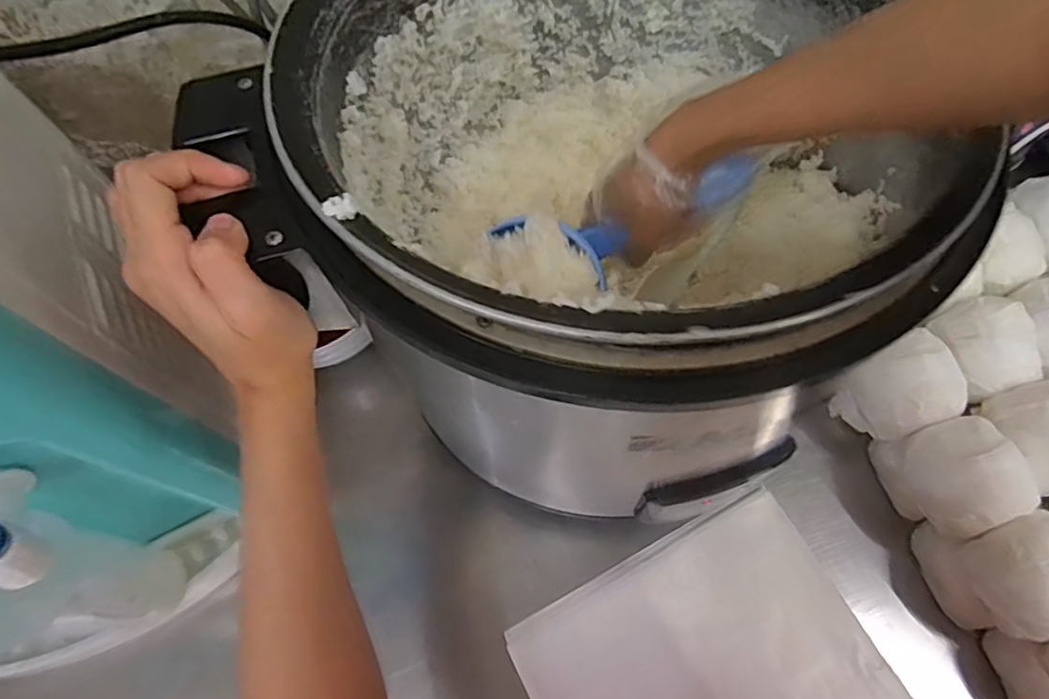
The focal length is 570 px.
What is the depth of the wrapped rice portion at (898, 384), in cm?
49.1
